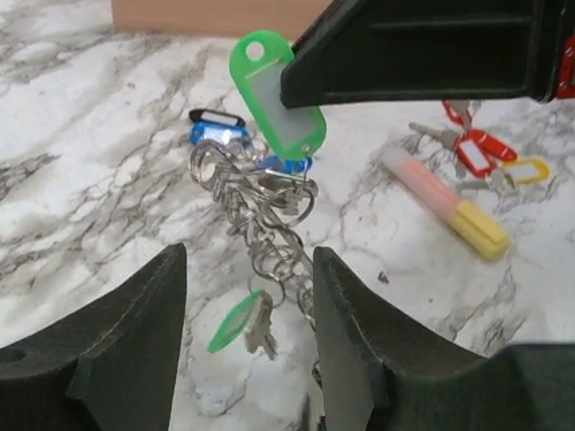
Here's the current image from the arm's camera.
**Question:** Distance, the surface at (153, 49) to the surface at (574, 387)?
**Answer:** approx. 0.523 metres

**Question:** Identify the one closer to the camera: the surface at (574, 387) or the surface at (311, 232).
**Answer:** the surface at (574, 387)

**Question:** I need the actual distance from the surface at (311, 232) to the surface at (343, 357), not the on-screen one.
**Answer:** approx. 0.290 metres

